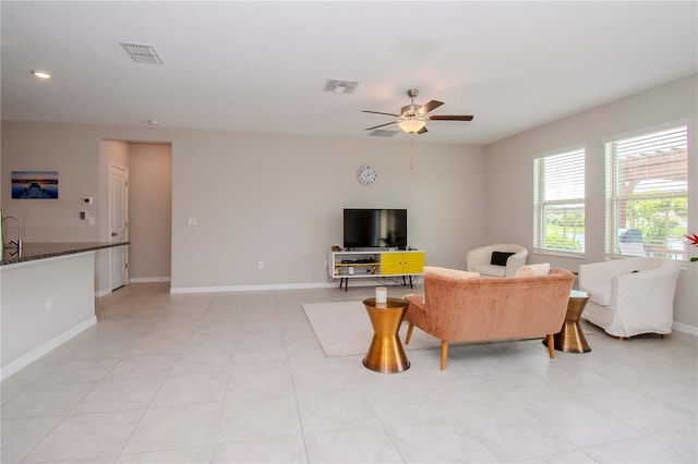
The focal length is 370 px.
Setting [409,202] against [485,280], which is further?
[409,202]

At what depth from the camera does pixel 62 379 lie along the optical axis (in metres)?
2.82

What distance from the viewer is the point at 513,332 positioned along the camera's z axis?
306 cm

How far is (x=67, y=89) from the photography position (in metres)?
4.36

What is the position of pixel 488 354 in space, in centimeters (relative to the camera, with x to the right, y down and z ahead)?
(126, 111, 339)

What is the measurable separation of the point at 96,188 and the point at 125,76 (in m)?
2.71

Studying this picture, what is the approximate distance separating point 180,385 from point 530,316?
277 centimetres

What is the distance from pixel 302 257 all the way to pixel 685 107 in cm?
551

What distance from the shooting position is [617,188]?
481 centimetres

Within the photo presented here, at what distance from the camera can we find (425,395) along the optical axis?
2570 millimetres

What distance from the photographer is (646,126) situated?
4395 mm

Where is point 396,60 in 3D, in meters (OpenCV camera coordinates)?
(0.45, -1.64, 3.57)

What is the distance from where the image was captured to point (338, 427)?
2180 millimetres

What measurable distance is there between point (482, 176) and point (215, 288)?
558 cm

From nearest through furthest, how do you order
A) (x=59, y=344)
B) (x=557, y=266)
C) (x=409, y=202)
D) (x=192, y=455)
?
(x=192, y=455) < (x=59, y=344) < (x=557, y=266) < (x=409, y=202)

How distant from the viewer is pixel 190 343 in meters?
3.69

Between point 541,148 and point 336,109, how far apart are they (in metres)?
3.43

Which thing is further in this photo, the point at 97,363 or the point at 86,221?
the point at 86,221

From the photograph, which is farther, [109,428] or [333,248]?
[333,248]

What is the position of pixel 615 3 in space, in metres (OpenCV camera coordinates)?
(1.91, -1.64, 2.68)

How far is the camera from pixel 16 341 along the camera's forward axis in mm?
3004

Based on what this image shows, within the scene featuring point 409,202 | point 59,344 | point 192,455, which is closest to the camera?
point 192,455

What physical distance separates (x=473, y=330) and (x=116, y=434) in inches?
97.8
